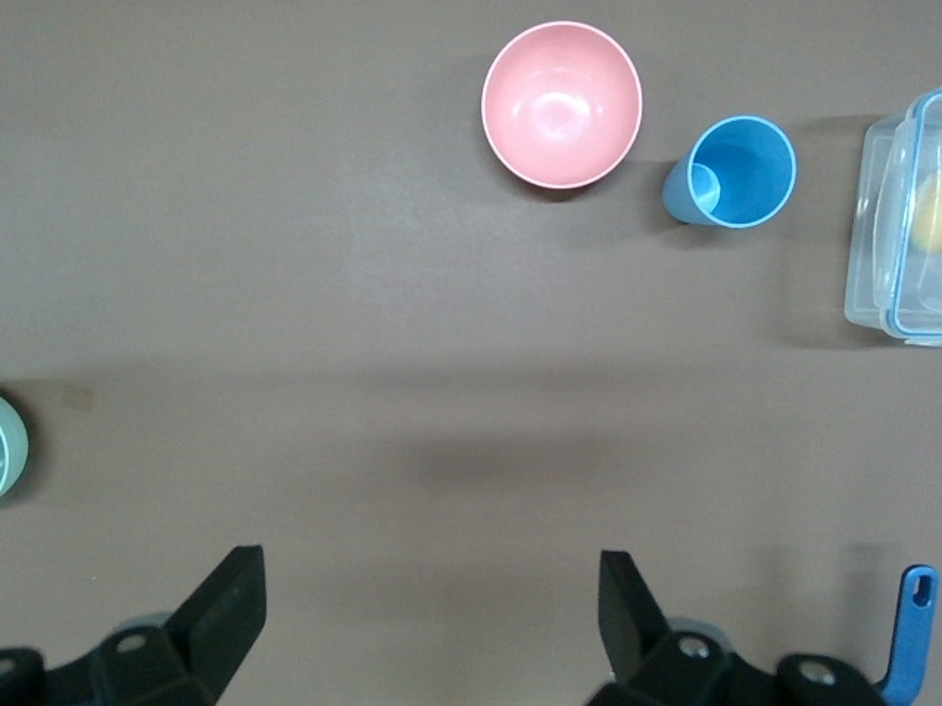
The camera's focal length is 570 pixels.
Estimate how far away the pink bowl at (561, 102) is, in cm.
48.0
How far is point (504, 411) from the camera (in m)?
0.564
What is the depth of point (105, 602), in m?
0.594
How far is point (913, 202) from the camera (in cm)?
47.7
